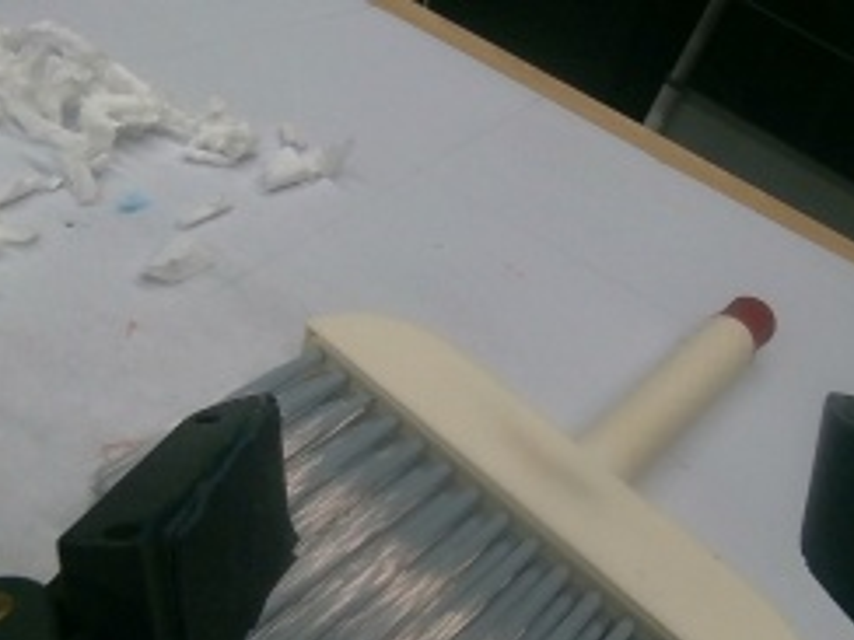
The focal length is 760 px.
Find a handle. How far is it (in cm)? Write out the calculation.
Location: (705, 361)
Endpoints: (662, 365), (705, 407)
Apparent size = √((705 − 662)² + (407 − 365)²) = 60 px
Real size ≈ 2.1 cm
Depth = focal length × real size / apparent size = 760 × 2.1 / 60 = 26.6 cm
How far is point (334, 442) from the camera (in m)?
0.191
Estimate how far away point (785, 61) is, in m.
1.468
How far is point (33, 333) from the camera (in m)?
0.202
